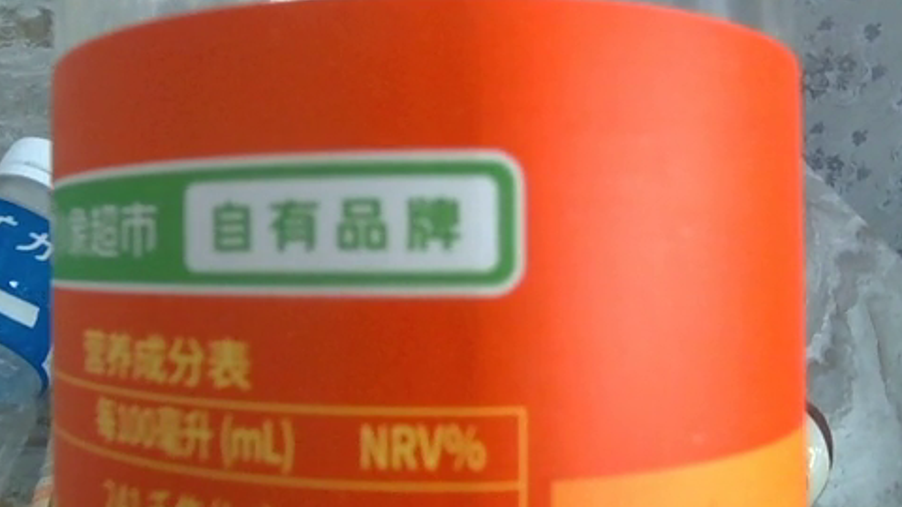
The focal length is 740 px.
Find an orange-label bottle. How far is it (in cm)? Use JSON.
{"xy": [435, 363], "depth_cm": 4.1}
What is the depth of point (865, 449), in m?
0.428
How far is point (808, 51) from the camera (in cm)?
60.8
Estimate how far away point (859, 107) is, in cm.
59.9
